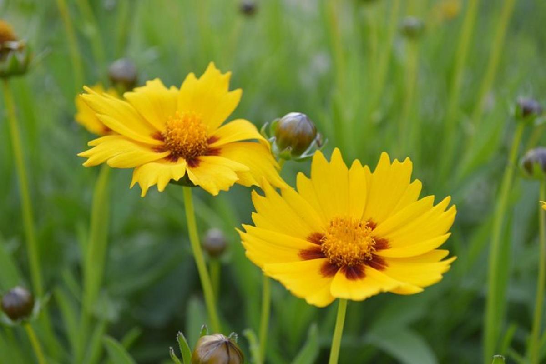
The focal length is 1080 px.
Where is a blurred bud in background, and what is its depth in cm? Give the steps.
Position in the image: (293, 137)
Opposite edges: (261, 130), (323, 144)
Span in pixels = √((323 - 261)² + (144 - 130)²) = 64 px
True span ≈ 1.5 cm
Distance from the camera = focal length · true span / span in pixels = 1080 · 1.5 / 64 = 25.3 cm
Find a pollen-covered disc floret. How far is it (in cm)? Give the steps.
Position in the image: (347, 241)
Opposite edges: (321, 240), (375, 243)
Span in pixels = √((375 - 321)² + (243 - 240)²) = 54 px
True span ≈ 1.2 cm
Distance from the camera = focal length · true span / span in pixels = 1080 · 1.2 / 54 = 24.0 cm
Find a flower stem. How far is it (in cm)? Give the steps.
Position in the image: (199, 260)
Opposite edges: (183, 186), (216, 331)
Span in pixels = √((216 - 183)² + (331 - 186)²) = 149 px
True span ≈ 3.4 cm
Distance from the camera = focal length · true span / span in pixels = 1080 · 3.4 / 149 = 24.6 cm
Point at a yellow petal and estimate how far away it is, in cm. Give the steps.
Position in the image: (119, 152)
Opposite edges: (79, 153), (169, 153)
Span in pixels = 169 - 79 = 90 px
True span ≈ 2.0 cm
Distance from the camera = focal length · true span / span in pixels = 1080 · 2.0 / 90 = 24.0 cm
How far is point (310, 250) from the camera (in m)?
0.237
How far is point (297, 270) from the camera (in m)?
0.223
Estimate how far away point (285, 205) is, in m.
0.235
